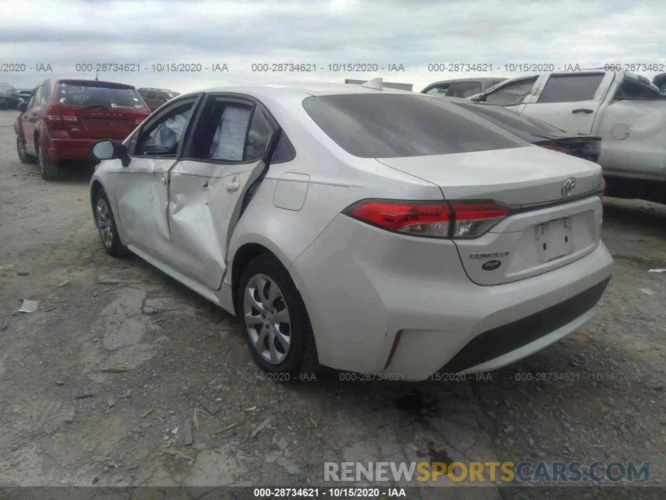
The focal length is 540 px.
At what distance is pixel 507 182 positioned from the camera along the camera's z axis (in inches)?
85.8

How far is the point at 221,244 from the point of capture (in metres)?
3.08

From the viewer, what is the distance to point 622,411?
264 centimetres

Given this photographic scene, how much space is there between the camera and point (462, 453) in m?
2.37

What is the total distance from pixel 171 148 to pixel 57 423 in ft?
6.33

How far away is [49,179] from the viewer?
886 centimetres

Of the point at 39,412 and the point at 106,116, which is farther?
the point at 106,116

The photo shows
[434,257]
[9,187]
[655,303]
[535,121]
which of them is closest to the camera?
[434,257]

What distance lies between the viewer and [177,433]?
2502 millimetres

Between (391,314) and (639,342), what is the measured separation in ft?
6.82

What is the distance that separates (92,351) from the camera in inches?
126

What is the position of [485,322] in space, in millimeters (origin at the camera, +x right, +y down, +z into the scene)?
(601, 285, 2127)

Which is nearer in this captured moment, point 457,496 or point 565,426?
point 457,496

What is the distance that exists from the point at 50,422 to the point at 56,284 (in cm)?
187

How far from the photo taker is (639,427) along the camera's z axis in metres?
2.53

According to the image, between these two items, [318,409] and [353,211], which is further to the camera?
[318,409]

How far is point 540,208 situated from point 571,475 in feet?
3.68

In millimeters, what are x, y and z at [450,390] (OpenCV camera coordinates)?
(619, 744, 2844)

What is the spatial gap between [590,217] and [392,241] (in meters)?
1.15

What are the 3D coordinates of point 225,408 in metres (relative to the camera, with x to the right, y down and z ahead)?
(-0.54, 0.79, 2.69)

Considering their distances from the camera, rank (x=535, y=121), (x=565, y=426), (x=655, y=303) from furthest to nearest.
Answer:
1. (x=535, y=121)
2. (x=655, y=303)
3. (x=565, y=426)

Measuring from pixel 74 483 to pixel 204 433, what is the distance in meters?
0.56

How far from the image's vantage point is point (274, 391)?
282cm
